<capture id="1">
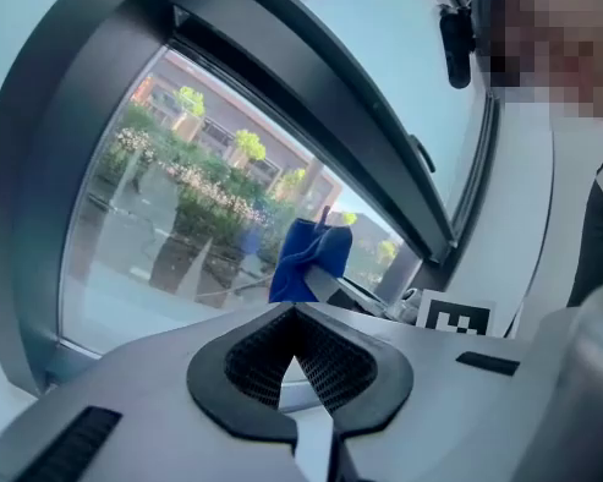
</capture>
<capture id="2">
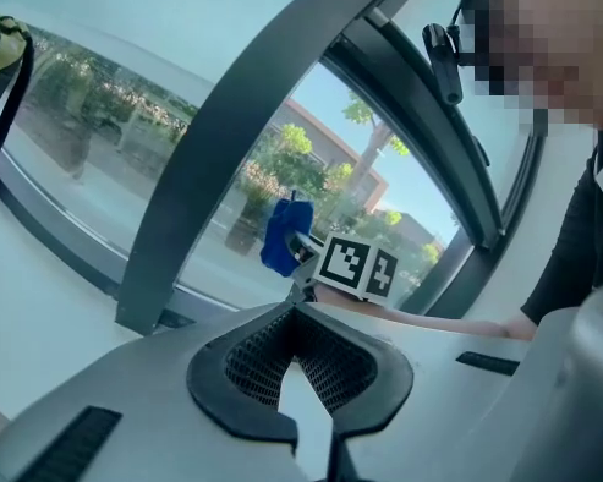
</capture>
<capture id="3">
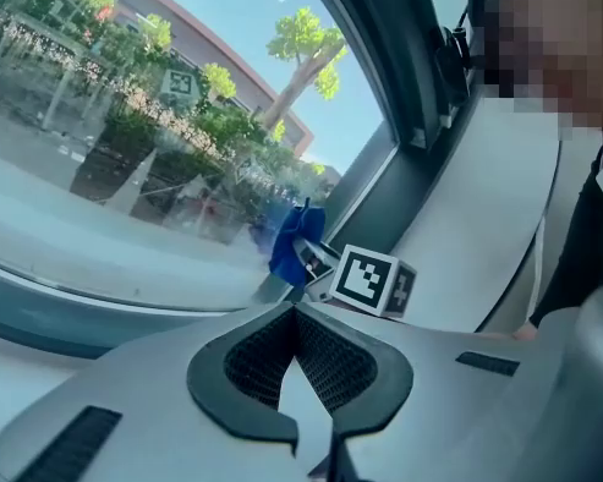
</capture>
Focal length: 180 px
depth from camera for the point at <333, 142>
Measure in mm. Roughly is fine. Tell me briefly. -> Roughly 361 millimeters from the viewpoint.
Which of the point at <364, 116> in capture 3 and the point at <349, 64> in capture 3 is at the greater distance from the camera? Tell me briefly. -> The point at <364, 116> in capture 3.
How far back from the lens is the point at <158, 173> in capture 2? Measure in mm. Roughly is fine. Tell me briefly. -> Estimated at 267 millimeters.
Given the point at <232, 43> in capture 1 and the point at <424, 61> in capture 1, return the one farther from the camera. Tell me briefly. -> I'd go with the point at <424, 61> in capture 1.
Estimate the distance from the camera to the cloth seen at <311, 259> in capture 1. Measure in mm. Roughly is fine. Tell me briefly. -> 207 millimeters from the camera.
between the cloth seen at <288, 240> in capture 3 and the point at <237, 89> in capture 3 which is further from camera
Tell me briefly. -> It would be the cloth seen at <288, 240> in capture 3.
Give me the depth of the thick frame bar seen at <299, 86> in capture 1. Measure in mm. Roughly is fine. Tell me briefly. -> I'd estimate 167 millimeters.
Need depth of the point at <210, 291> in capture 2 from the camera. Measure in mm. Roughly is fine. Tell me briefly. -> It's about 421 millimeters away.
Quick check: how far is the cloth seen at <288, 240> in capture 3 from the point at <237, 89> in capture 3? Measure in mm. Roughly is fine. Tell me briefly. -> About 256 millimeters apart.
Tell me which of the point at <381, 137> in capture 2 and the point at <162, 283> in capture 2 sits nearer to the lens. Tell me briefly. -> The point at <162, 283> in capture 2.
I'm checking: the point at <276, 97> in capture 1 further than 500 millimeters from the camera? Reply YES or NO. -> NO
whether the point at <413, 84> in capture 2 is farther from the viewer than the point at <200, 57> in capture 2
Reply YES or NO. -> YES
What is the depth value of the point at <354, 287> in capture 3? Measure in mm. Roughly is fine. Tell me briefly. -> About 209 millimeters.
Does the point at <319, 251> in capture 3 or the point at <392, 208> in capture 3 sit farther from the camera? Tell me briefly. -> The point at <392, 208> in capture 3 is deeper.
